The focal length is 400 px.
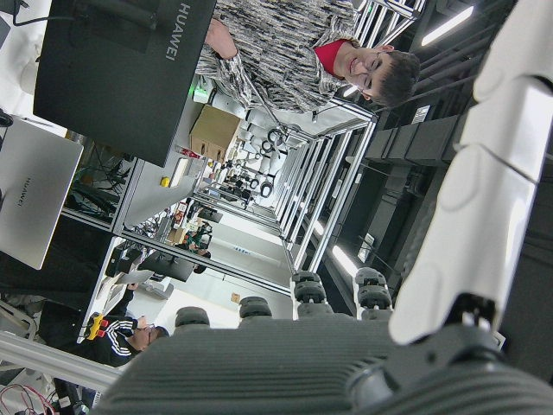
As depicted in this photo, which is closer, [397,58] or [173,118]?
[173,118]

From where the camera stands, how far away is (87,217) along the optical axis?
224.4 cm

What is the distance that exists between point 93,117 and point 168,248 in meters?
1.462

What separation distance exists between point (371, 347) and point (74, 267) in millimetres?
2508

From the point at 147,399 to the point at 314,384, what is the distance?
0.041 m

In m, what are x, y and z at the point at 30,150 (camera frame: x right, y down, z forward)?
(-0.582, -0.143, 0.943)

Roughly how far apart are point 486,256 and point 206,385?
7.1cm

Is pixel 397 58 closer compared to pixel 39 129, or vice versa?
pixel 39 129

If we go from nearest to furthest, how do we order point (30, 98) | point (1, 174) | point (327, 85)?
point (1, 174), point (30, 98), point (327, 85)

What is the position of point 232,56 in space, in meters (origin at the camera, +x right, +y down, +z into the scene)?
(-0.164, -0.554, 1.444)

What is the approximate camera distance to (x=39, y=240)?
0.946m

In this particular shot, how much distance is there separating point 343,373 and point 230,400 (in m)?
0.031

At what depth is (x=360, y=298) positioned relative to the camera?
211mm

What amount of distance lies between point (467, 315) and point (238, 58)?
1.515 m

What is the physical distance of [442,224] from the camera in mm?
99

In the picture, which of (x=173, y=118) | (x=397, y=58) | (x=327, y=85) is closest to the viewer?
(x=173, y=118)

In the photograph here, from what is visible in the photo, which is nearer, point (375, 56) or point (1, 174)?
point (1, 174)

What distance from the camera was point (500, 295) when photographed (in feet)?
0.291

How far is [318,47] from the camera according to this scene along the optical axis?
4.823 ft

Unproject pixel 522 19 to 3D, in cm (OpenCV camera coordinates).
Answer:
(6.5, -5.1, 10.6)

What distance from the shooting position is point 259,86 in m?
1.596

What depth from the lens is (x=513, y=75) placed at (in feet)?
0.331

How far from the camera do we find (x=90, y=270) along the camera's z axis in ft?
7.525
